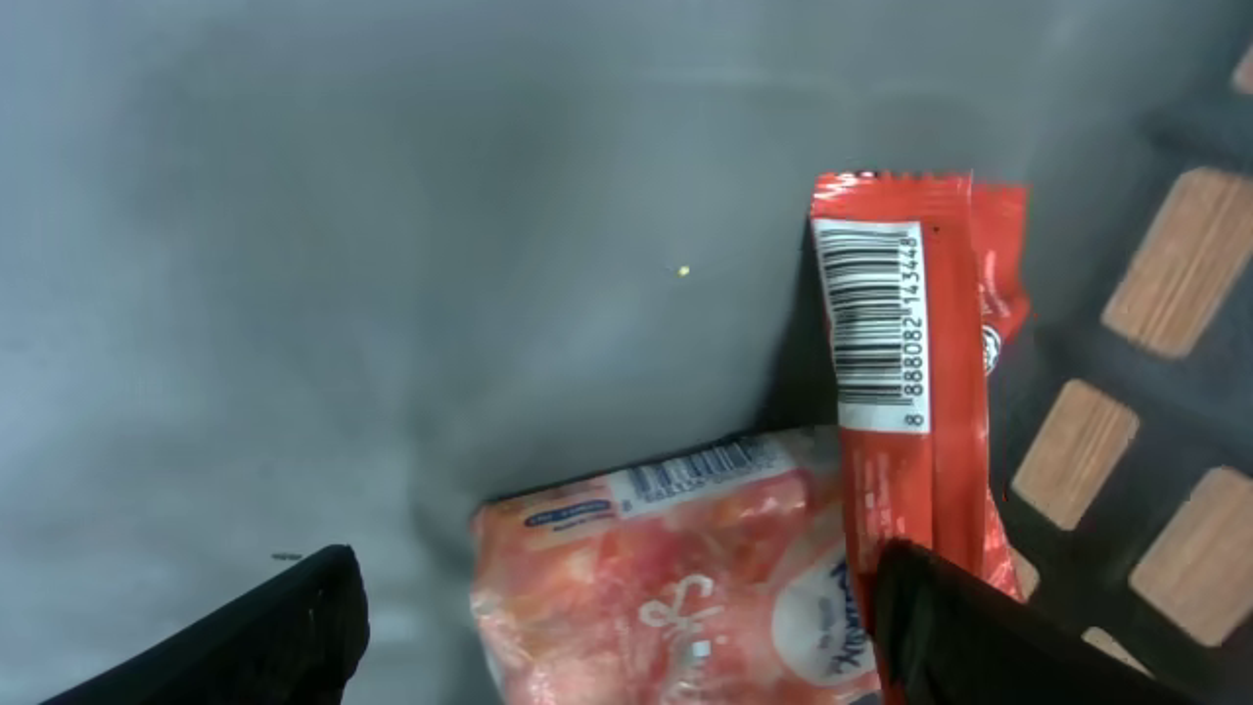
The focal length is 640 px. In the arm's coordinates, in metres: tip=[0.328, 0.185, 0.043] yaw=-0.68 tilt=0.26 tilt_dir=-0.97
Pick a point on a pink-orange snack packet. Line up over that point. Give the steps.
Pink-orange snack packet: at (666, 570)
Spot straight below the gripper: (607, 527)
Gap right in the picture ≈ 0.008 m
Gap up in the picture ≈ -0.007 m
Picture right, in the arm's axes = (cos(yaw), sin(yaw)) = (cos(-0.68), sin(-0.68)) = (0.778, -0.629)
Picture up, in the arm's axes = (-sin(yaw), cos(yaw)) = (0.629, 0.778)
Move = gap right × picture right + gap up × picture up = 0.008 × (0.778, -0.629) + (-0.007) × (0.629, 0.778) = (0.002, -0.010) m
Goal = tip + move = (0.328, 0.185) + (0.002, -0.010) = (0.330, 0.175) m
Distance to move = √(0.002² + (-0.010)²) = 0.010 m
Already lined up (within 0.02 m)? 0.010 < 0.02, so yes
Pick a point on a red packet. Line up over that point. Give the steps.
Red packet: at (921, 420)
Spot straight below the gripper: (607, 527)
Gap right in the picture ≈ 0.045 m
Gap up in the picture ≈ 0.022 m
Picture right, in the arm's axes = (cos(yaw), sin(yaw)) = (cos(-0.68), sin(-0.68)) = (0.778, -0.629)
Picture up, in the arm's axes = (-sin(yaw), cos(yaw)) = (0.629, 0.778)
Move = gap right × picture right + gap up × picture up = 0.045 × (0.778, -0.629) + 0.022 × (0.629, 0.778) = (0.049, -0.011) m
Goal = tip + move = (0.328, 0.185) + (0.049, -0.011) = (0.377, 0.174) m
Distance to move = √(0.049² + (-0.011)²) = 0.050 m
Already lined up (within 0.02 m)? 0.050 ≥ 0.02, so no
